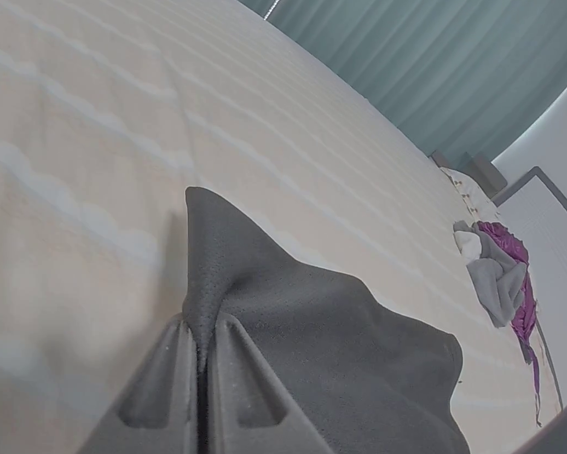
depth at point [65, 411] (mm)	81
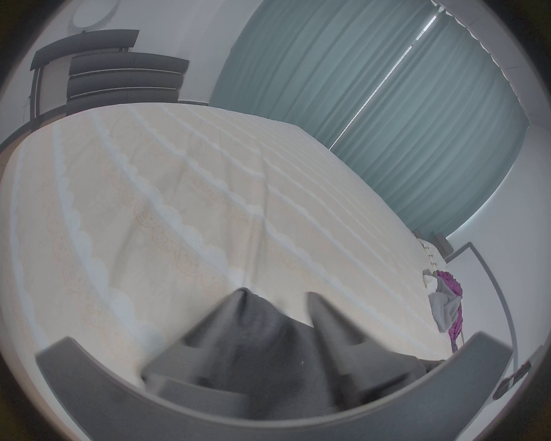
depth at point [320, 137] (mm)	1316
